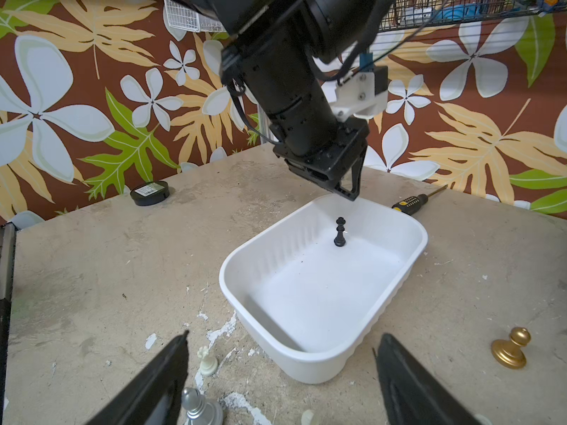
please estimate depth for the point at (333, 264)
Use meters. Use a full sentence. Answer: Looking through the camera, the point at (333, 264) is about 0.350 m away.
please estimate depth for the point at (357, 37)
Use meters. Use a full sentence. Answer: Looking through the camera, the point at (357, 37) is about 0.196 m away.
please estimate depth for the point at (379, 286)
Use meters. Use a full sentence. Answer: Looking through the camera, the point at (379, 286) is about 0.313 m away.
